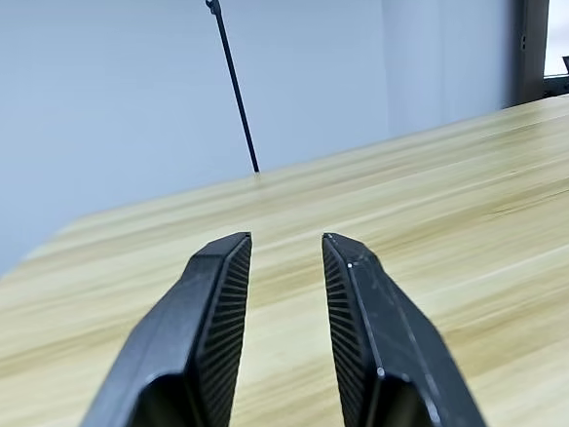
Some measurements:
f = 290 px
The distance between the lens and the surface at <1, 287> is 0.500 meters.
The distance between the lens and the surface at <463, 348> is 0.214 meters.
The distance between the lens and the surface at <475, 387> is 0.188 meters.
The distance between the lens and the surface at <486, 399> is 0.180 meters.
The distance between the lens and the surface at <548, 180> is 0.423 meters.
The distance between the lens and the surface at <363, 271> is 0.067 meters.
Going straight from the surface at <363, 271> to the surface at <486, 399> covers 0.192 meters.
